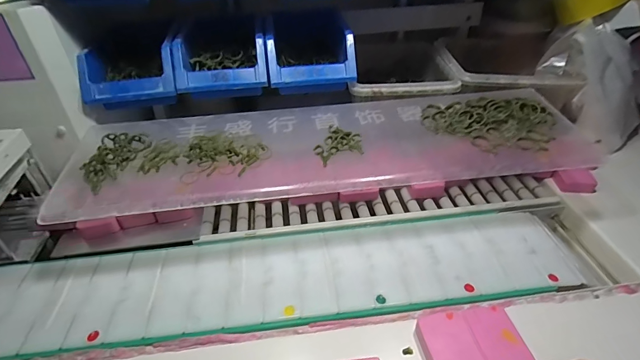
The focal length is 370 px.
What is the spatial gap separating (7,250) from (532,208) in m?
0.666

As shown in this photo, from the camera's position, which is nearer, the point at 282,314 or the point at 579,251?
the point at 282,314

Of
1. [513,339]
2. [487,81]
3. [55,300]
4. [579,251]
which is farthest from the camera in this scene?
[487,81]

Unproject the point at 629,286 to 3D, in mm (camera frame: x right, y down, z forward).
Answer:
(337, 116, 400)

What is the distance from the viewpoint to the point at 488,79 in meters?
0.548

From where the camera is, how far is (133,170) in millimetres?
416

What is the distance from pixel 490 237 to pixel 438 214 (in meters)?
0.068

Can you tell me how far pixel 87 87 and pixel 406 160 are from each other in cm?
43.3

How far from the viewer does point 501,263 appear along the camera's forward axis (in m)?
0.413

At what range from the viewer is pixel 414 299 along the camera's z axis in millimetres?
383

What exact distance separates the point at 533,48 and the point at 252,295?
0.642 meters

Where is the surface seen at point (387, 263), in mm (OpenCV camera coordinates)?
(77, 94, 416)

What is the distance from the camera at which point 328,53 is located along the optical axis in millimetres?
602

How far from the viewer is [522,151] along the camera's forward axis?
1.402 feet

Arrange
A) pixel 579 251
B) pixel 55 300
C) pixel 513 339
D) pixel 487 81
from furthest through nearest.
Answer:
pixel 487 81 → pixel 579 251 → pixel 55 300 → pixel 513 339

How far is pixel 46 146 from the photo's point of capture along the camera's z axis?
507mm

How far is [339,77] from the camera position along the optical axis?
0.519 meters

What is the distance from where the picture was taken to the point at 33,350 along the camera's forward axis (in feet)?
1.144

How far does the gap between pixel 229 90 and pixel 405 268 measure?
1.103ft

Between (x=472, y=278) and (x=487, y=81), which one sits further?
(x=487, y=81)

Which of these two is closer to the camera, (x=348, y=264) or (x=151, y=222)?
(x=348, y=264)

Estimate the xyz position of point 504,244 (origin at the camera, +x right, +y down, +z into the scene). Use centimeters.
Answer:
(21.9, 7.6, 43.5)

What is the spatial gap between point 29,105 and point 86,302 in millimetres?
278
